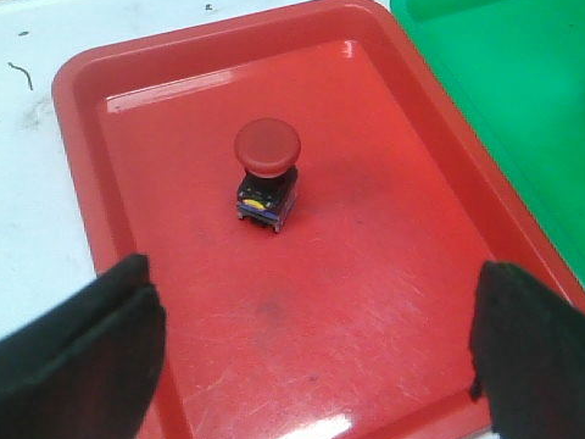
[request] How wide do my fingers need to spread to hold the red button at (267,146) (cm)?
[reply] 4 cm
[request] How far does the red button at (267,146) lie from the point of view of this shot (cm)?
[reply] 34 cm
